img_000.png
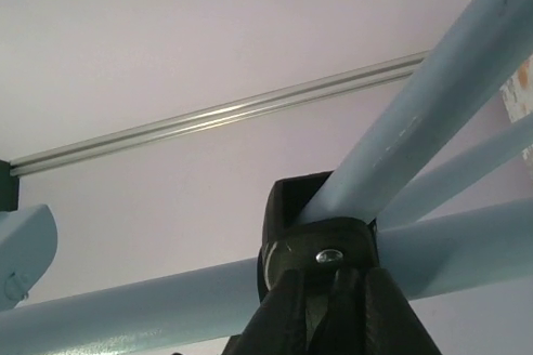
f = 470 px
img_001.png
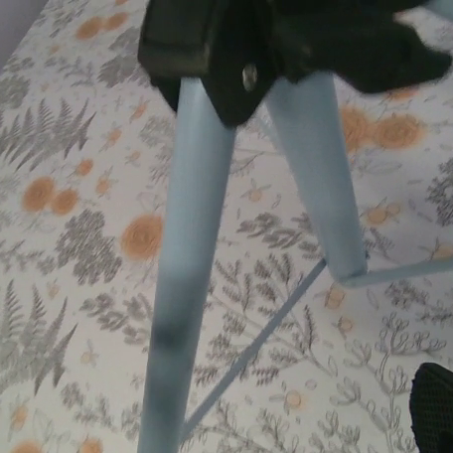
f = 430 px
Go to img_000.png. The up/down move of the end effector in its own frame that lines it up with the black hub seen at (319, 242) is 0.9 centimetres up.
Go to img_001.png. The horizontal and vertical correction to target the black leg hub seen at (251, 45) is 0.8 centimetres to the right and 7.1 centimetres up.
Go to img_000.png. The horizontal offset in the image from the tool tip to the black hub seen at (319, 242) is 0.4 centimetres to the left.
